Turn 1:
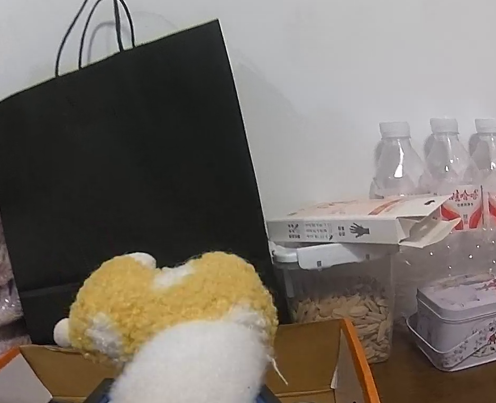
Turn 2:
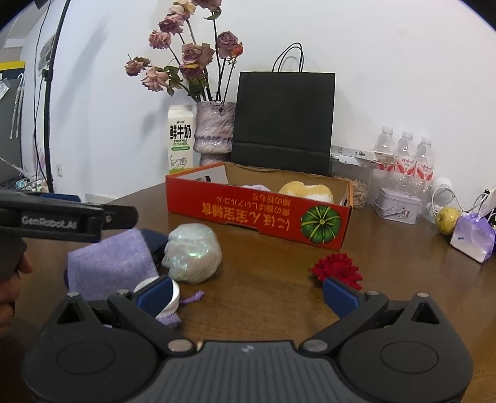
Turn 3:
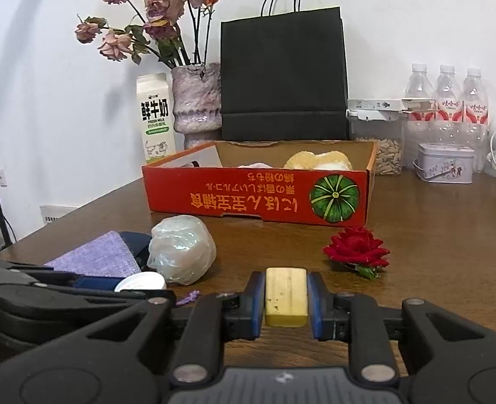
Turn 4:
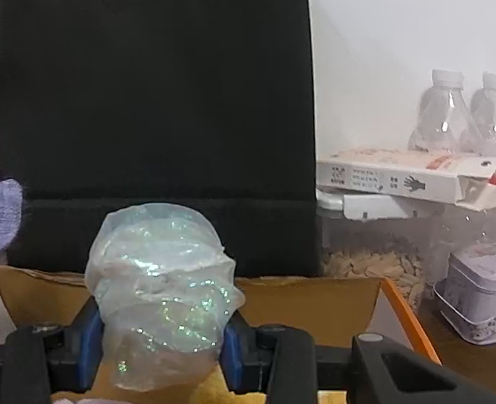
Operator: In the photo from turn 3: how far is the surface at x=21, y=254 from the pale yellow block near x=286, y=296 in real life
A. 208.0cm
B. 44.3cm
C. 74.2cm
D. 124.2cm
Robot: B. 44.3cm
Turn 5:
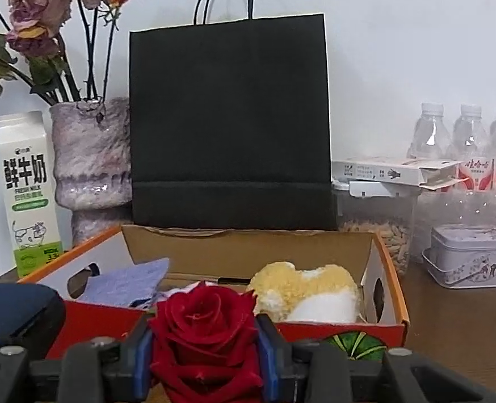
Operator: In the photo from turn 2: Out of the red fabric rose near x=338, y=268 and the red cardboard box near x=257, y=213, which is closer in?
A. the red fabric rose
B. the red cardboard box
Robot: A. the red fabric rose
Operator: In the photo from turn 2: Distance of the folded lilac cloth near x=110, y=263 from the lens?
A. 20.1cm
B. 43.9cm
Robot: A. 20.1cm
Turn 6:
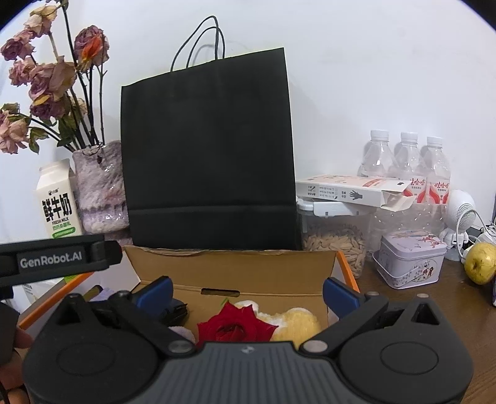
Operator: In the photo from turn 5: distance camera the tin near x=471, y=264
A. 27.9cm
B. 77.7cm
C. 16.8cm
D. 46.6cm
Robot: D. 46.6cm
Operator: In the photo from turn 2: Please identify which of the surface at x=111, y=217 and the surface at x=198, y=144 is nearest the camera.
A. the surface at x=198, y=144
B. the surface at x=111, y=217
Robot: B. the surface at x=111, y=217
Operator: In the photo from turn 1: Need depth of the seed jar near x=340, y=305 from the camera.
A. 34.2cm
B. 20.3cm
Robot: A. 34.2cm
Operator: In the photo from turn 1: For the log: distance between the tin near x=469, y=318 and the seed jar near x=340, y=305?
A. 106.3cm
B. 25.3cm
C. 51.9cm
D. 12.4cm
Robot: D. 12.4cm
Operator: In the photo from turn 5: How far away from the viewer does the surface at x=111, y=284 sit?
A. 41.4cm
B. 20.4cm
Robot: A. 41.4cm
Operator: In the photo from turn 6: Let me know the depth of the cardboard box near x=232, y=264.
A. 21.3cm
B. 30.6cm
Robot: B. 30.6cm
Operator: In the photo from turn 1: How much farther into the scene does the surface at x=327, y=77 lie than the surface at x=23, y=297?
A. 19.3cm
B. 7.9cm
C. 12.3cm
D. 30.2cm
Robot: B. 7.9cm
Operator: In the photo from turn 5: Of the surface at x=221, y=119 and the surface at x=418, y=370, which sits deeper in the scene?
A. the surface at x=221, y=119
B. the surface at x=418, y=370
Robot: A. the surface at x=221, y=119
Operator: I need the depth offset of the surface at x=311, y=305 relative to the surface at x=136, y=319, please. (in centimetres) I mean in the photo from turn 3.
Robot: 2.2cm
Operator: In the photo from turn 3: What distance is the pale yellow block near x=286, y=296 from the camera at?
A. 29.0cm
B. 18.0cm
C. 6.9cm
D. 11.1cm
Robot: D. 11.1cm
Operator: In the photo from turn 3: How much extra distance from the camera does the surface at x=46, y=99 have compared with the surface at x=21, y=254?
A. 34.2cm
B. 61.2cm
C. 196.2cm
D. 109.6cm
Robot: B. 61.2cm
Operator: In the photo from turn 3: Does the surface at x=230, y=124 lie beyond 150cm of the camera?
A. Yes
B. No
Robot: B. No
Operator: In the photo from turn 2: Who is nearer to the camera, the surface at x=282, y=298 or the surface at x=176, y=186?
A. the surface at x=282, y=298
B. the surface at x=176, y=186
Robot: A. the surface at x=282, y=298
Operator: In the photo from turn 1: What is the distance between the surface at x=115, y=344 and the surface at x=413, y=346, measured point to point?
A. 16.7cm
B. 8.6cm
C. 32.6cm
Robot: C. 32.6cm
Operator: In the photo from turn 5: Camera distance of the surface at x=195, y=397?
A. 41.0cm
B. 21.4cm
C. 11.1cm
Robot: C. 11.1cm
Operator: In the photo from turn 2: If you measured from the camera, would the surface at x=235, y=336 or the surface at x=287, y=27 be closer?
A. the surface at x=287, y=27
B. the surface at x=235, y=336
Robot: B. the surface at x=235, y=336
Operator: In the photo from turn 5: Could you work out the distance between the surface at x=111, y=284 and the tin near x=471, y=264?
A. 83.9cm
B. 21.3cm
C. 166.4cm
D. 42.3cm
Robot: D. 42.3cm
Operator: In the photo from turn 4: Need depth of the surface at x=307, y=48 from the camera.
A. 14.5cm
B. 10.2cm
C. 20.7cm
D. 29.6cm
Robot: D. 29.6cm
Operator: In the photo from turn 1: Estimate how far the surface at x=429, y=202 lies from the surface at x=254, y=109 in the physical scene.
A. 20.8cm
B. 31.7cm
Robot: A. 20.8cm
